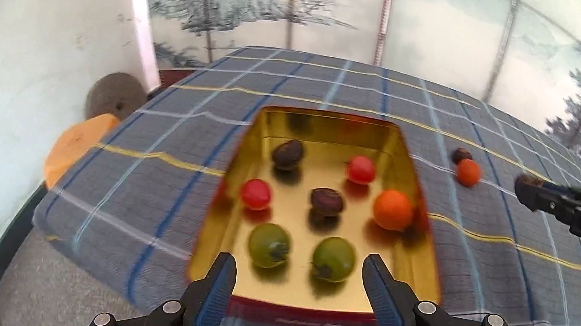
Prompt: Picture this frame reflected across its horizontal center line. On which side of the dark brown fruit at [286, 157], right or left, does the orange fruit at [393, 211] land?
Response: Right

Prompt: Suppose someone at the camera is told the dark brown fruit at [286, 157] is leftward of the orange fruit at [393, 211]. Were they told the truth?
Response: Yes

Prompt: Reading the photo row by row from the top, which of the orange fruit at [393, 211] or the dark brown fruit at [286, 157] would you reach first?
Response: The dark brown fruit

